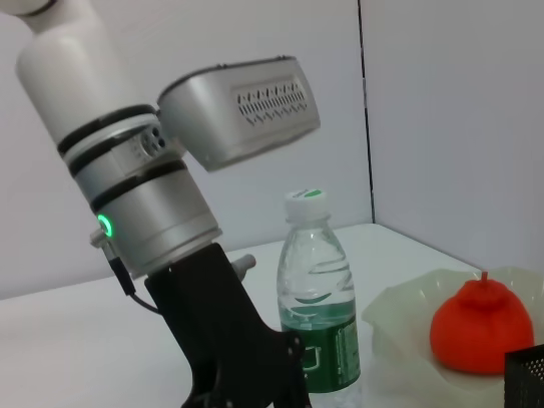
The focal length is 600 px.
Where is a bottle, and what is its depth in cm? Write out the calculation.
Position in the image: (317, 305)
Edges: (279, 310), (354, 302)
Size in the image = √((354 - 279)² + (310 - 302)²) = 75 px
True size ≈ 5.7 cm
Distance = focal length × true size / size in the image = 600 × 5.7 / 75 = 45.6 cm
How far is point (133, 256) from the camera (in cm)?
32.4
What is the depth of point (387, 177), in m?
0.934
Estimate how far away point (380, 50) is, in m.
0.871
